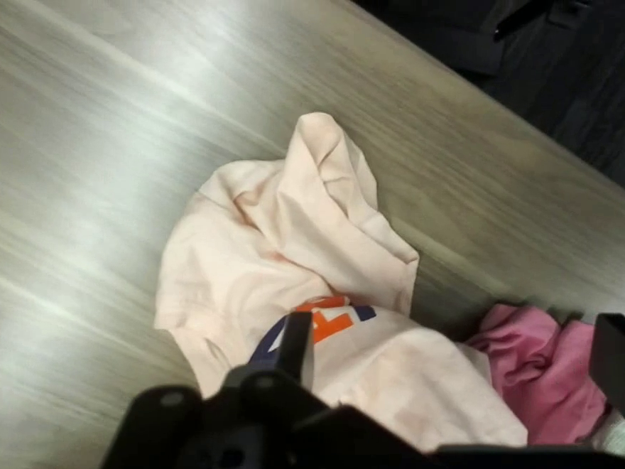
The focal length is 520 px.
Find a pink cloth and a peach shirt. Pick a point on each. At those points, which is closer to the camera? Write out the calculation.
Pink cloth: pixel (542, 376), depth: about 39.8 cm
Peach shirt: pixel (324, 262), depth: about 35.5 cm
Comparison: 35.5 < 39.8
Closer to the camera: peach shirt
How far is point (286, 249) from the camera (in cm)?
34.7
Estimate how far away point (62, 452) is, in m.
0.386
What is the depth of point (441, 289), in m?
0.393
